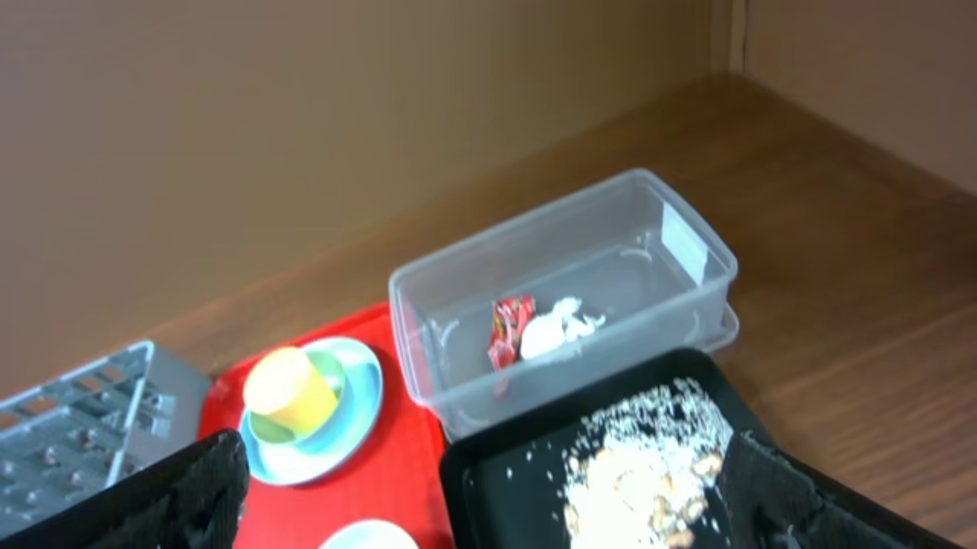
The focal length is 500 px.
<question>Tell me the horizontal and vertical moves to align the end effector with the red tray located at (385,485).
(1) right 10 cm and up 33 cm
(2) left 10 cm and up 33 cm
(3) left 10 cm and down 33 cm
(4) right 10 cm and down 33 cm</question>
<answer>(3) left 10 cm and down 33 cm</answer>
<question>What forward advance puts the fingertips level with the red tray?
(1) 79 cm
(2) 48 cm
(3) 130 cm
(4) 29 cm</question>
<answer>(4) 29 cm</answer>
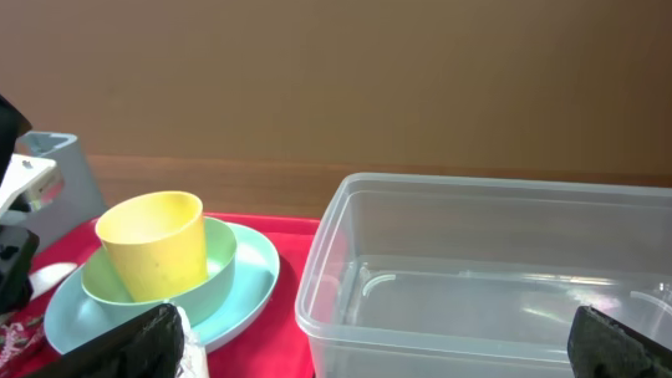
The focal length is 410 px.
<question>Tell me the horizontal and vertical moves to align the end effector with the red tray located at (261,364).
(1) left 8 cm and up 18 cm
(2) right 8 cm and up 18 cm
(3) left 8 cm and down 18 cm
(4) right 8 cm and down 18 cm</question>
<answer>(3) left 8 cm and down 18 cm</answer>
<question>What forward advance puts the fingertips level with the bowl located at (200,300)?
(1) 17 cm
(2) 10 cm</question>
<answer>(1) 17 cm</answer>
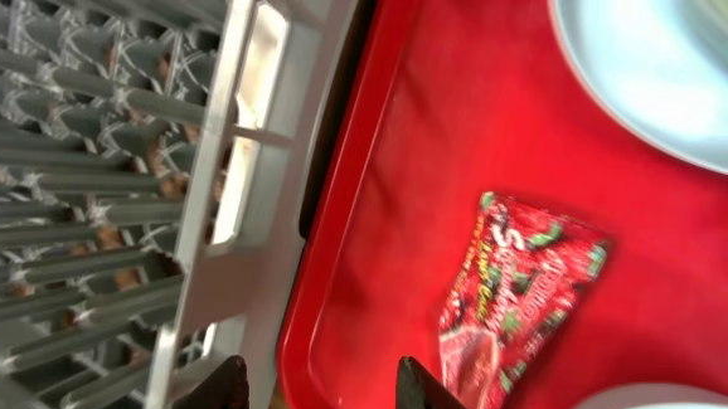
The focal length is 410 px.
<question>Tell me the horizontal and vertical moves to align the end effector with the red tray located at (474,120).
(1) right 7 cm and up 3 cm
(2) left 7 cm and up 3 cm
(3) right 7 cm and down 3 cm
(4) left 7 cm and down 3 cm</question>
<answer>(1) right 7 cm and up 3 cm</answer>
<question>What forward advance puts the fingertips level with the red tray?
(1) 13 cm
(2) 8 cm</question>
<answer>(1) 13 cm</answer>
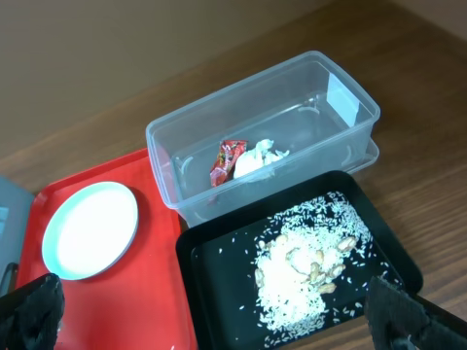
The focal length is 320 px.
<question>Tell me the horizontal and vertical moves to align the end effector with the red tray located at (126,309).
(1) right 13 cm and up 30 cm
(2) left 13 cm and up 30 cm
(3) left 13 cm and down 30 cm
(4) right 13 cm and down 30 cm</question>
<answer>(3) left 13 cm and down 30 cm</answer>
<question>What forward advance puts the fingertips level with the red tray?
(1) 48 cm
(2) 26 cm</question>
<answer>(2) 26 cm</answer>
